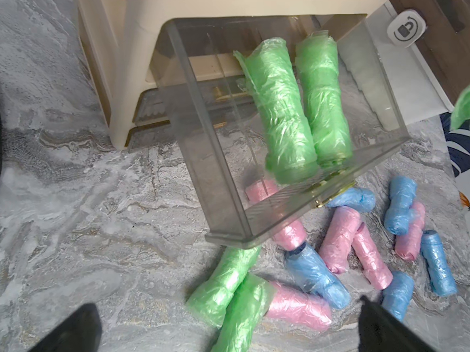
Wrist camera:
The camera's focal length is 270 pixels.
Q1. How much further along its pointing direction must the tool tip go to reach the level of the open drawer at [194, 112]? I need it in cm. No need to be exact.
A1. 9cm

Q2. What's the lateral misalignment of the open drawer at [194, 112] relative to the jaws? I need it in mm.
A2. Left by 21mm

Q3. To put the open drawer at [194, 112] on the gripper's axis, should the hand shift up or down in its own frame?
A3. Up

